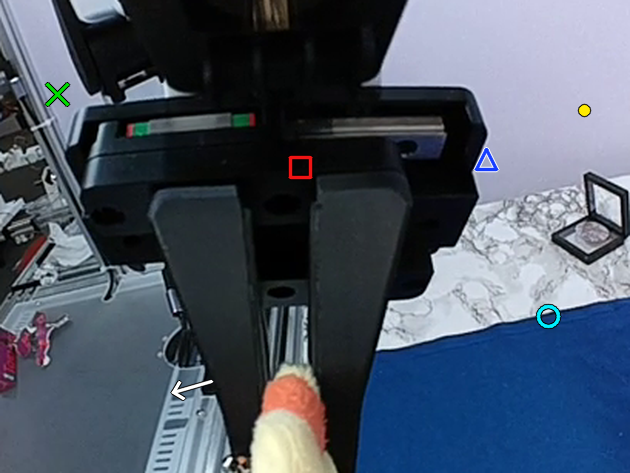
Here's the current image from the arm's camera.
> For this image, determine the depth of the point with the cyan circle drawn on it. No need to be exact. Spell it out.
Fifty-one centimetres
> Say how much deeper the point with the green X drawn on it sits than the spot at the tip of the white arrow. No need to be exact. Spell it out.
Eleven centimetres
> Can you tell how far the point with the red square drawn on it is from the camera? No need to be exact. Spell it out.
Eleven centimetres
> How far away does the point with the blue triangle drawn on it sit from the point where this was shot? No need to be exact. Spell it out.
Seventy-four centimetres
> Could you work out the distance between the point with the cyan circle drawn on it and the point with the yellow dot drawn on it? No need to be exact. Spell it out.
Thirty-seven centimetres
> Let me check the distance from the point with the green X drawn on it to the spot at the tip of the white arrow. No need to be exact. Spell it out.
Forty-six centimetres
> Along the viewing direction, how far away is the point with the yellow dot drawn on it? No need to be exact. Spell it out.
Seventy centimetres
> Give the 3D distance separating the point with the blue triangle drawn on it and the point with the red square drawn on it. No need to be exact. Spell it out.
Sixty-nine centimetres
